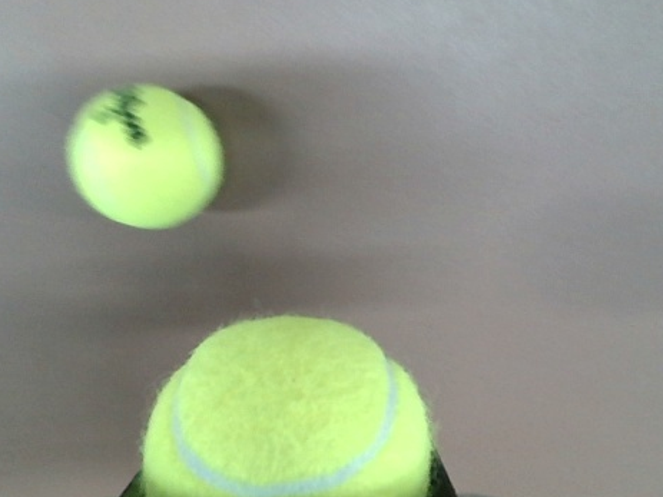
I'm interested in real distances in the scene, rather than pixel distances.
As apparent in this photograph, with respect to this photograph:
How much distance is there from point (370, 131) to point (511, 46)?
8.1cm

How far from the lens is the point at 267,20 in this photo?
27.8 cm

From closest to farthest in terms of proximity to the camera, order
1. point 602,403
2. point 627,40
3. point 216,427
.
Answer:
point 216,427 < point 627,40 < point 602,403

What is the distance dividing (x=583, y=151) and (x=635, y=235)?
0.058m

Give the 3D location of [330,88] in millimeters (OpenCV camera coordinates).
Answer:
(-1, -83, 287)

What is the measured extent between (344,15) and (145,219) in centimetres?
13.9

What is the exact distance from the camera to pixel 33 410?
36.1 centimetres

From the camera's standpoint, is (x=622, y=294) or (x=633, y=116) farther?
(x=622, y=294)

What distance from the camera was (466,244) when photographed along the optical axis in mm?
311

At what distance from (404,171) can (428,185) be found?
0.051 feet

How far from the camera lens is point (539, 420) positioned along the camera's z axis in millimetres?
346

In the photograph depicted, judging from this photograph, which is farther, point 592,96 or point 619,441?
point 619,441

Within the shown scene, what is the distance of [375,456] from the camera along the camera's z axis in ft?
0.386

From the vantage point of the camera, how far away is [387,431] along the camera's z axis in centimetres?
12.1

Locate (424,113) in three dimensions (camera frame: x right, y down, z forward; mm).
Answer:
(48, -70, 289)

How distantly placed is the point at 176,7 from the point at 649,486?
408 millimetres

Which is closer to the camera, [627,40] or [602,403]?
[627,40]

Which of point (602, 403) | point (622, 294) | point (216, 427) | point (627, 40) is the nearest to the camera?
point (216, 427)

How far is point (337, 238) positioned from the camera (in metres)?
0.314

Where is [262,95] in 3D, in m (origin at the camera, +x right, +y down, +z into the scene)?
(-0.036, -0.080, 0.290)

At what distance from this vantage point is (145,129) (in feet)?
0.791

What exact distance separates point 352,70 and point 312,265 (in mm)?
109

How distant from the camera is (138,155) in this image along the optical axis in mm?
240
